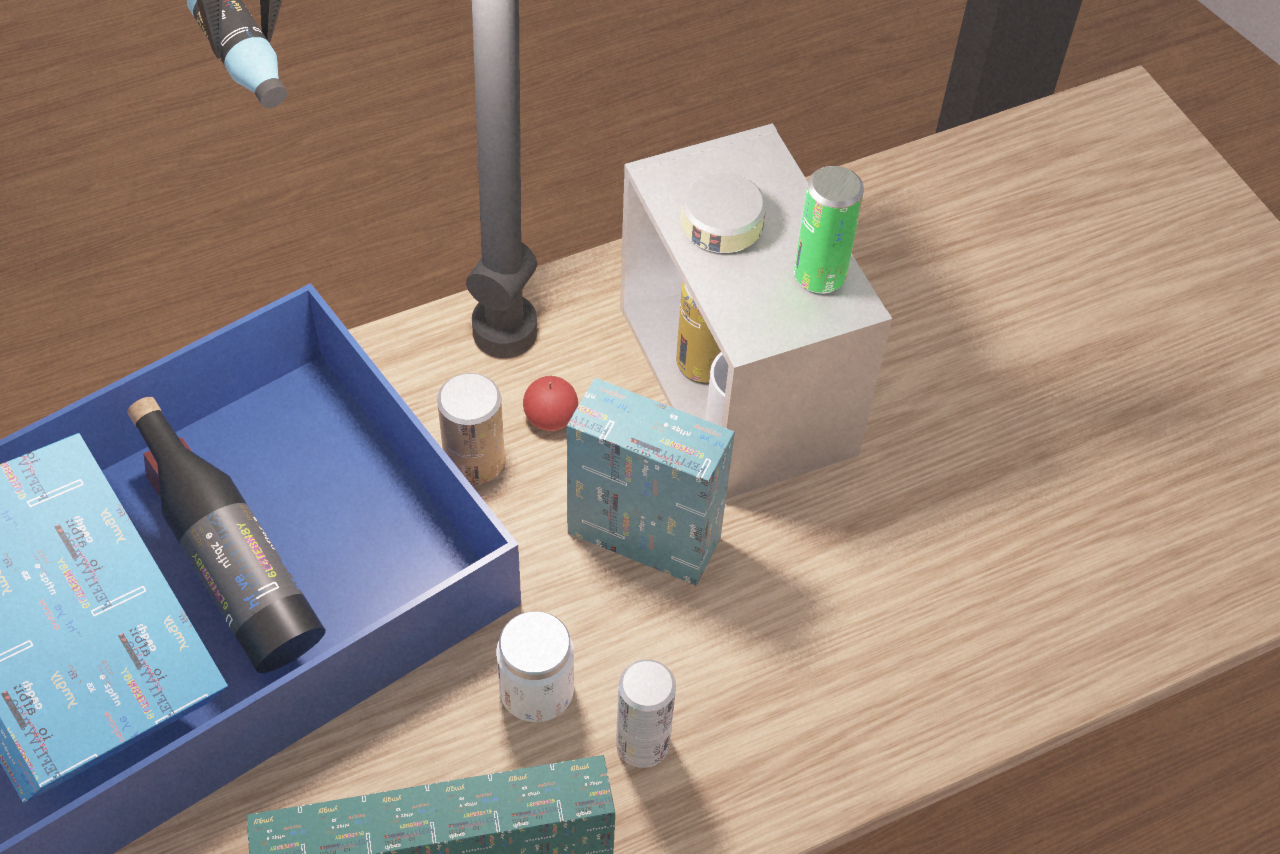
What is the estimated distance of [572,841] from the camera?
1493 millimetres

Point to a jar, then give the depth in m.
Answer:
(535, 666), 1.629 m

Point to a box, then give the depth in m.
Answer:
(647, 480), 1.685 m

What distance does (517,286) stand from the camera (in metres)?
1.877

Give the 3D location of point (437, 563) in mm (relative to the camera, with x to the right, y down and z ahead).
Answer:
(-211, 142, 1806)

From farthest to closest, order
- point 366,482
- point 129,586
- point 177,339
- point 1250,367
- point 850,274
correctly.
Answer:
point 177,339 → point 1250,367 → point 366,482 → point 850,274 → point 129,586

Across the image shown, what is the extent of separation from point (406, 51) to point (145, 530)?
177.8 cm

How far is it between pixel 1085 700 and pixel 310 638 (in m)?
0.774

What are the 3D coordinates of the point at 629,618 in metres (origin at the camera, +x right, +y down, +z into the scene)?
(-0.011, 0.197, 1.780)

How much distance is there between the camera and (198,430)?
74.51 inches

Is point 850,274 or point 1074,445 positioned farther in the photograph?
point 1074,445

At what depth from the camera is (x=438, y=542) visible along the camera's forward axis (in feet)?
5.974

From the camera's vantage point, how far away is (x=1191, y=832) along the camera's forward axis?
8.237ft

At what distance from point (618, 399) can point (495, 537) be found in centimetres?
18.5

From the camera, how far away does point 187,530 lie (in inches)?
66.25

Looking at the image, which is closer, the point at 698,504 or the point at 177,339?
the point at 698,504

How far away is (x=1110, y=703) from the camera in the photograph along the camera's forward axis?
174.2 centimetres

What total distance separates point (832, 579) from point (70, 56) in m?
2.193

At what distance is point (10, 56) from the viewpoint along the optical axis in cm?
334.1
